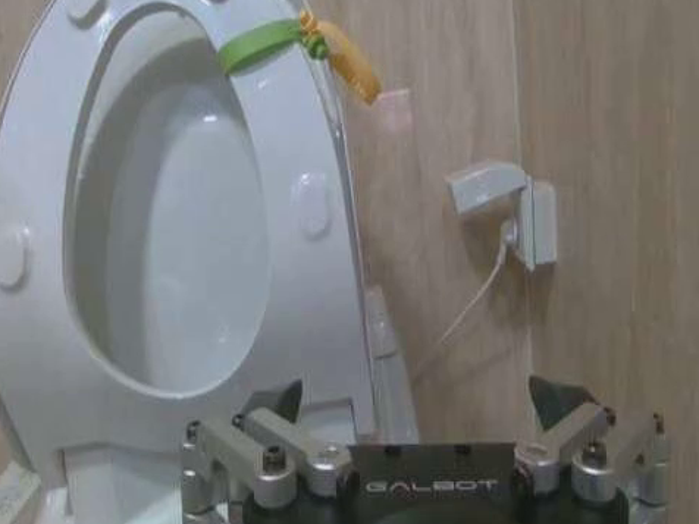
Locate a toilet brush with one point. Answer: no toilet brush in this image
